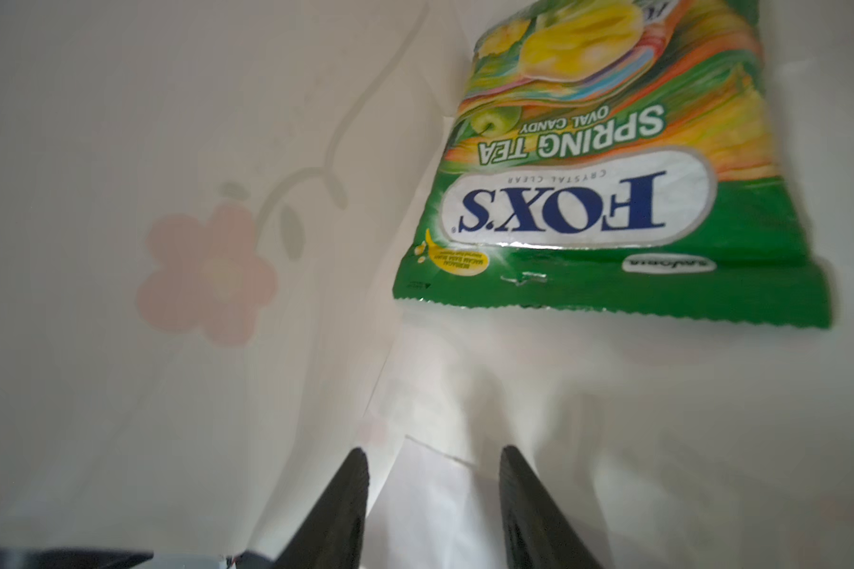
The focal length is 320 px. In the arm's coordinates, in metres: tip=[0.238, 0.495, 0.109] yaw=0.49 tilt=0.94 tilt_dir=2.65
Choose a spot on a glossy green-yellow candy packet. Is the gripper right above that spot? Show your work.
Glossy green-yellow candy packet: pixel (601, 197)
Spot straight below the gripper: (496, 441)
Error right in the image ≈ 0.050 m
Error up in the image ≈ 0.082 m
Image right, in the arm's axes = (cos(yaw), sin(yaw)) = (cos(0.49), sin(0.49)) = (0.882, 0.471)
Image up, in the arm's axes = (-sin(yaw), cos(yaw)) = (-0.471, 0.882)
Move = error right × image right + error up × image up = 0.050 × (0.882, 0.471) + 0.082 × (-0.471, 0.882) = (0.005, 0.096) m
Target = tip + move = (0.238, 0.495) + (0.005, 0.096) = (0.243, 0.591) m
Length of the move = √(0.005² + 0.096²) = 0.096 m
Lined up (within 0.02 m)? 0.096 ≥ 0.02, so no
